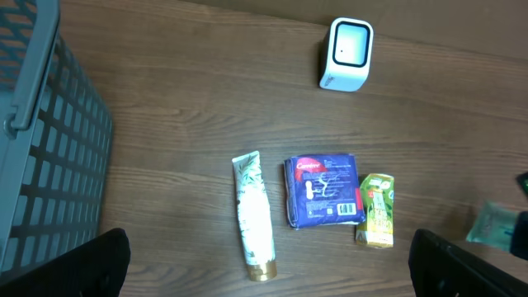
Trimming the picture from its right side, which would disappear sooner: the pale green tissue packet located at (493, 227) or the tissue pack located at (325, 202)? -> the pale green tissue packet
Loading items starting from the right side of the image, is the pale green tissue packet located at (493, 227) loaded before or after the tissue pack? -> before
Looking at this photo directly, which side of the picture is the basket located at (55, 116) on, left or right? -> left
